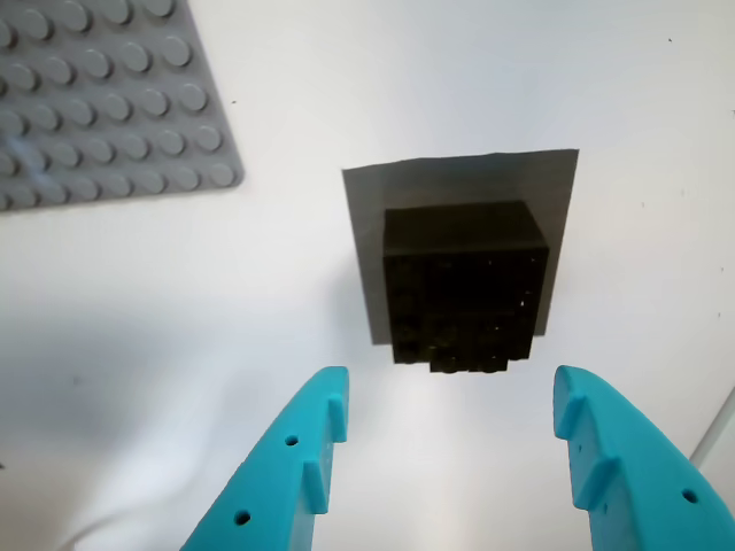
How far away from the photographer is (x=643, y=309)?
0.379 feet

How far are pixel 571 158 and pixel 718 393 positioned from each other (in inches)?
4.04

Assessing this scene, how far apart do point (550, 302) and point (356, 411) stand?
0.245ft

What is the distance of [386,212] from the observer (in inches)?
3.86

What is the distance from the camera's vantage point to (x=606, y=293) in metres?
0.113

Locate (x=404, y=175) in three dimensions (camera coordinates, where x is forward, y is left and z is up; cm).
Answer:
(9.4, -0.7, 2.3)

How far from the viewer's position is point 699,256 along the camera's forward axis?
4.19 inches

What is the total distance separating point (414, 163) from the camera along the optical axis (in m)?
0.093

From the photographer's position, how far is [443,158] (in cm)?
9.2

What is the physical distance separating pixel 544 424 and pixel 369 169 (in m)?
0.111

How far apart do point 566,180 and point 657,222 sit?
28 millimetres

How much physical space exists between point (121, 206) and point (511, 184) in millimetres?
96

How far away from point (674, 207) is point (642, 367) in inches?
2.16

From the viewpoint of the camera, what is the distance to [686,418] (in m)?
0.139

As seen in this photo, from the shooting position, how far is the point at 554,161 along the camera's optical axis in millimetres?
93

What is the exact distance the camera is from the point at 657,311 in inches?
4.57

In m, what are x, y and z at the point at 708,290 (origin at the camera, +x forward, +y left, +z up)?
(0.112, -0.092, -0.005)

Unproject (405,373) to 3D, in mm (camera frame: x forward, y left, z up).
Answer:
(130, -9, -33)
